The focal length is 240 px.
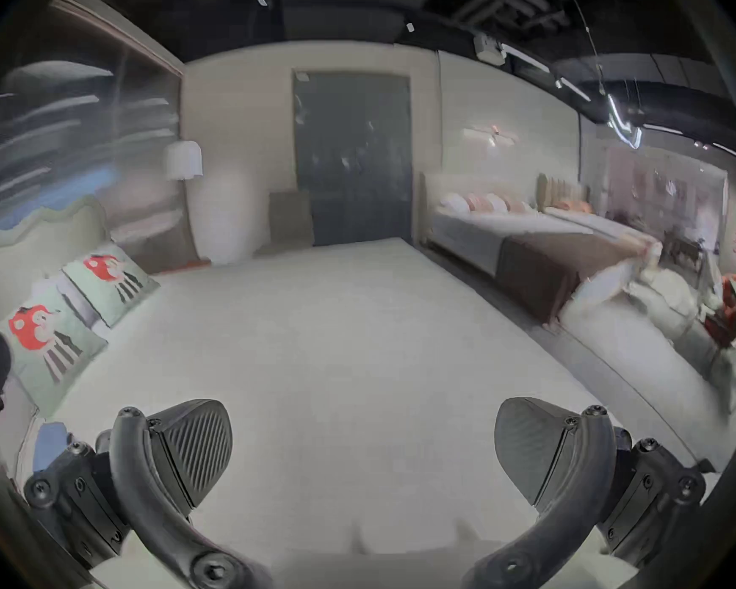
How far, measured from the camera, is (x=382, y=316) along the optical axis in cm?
70.6

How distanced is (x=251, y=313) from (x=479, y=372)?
689 millimetres

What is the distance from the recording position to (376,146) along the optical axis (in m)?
2.513

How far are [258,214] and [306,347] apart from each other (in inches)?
96.35

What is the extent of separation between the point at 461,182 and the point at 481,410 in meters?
3.022

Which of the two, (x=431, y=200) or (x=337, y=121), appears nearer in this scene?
(x=337, y=121)

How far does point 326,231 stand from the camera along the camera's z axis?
2.841 metres

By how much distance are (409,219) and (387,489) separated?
3.090 metres

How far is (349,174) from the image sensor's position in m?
2.601

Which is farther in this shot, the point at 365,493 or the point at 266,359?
the point at 266,359

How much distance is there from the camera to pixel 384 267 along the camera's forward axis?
1055mm

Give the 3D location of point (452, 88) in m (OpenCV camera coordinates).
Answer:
(1.148, -2.721, 2.289)

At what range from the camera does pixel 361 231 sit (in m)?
2.972

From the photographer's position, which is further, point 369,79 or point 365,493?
point 369,79

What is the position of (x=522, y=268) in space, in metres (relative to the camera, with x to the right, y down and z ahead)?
(1.104, -0.173, 1.485)

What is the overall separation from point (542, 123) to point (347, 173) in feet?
11.675

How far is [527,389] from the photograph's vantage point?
1.389ft

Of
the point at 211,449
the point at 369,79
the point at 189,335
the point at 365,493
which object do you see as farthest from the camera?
the point at 369,79

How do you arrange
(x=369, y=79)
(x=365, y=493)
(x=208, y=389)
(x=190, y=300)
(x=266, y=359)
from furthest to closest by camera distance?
1. (x=369, y=79)
2. (x=190, y=300)
3. (x=266, y=359)
4. (x=208, y=389)
5. (x=365, y=493)

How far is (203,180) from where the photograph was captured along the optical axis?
211.8 centimetres

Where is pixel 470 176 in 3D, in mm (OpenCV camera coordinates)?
(1373, -1562, 2774)

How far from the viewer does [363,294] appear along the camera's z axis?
32.80 inches

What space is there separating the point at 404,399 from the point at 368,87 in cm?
314.0
